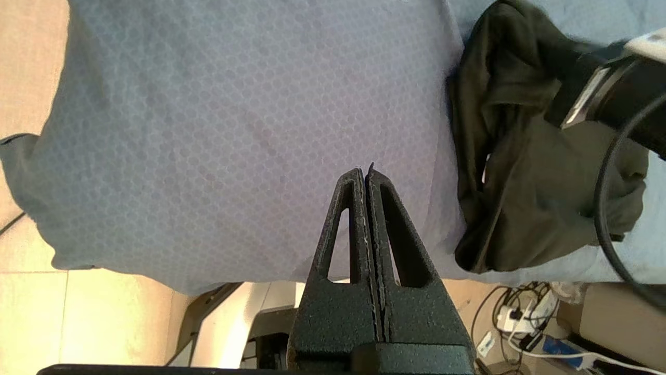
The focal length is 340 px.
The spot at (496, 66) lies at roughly eleven inches from the camera.
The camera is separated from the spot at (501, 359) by fifty inches.
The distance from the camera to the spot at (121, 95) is eight inches.
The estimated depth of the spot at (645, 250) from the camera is twenty-one inches.
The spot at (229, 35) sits nine inches from the camera.
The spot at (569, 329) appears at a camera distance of fifty-one inches.
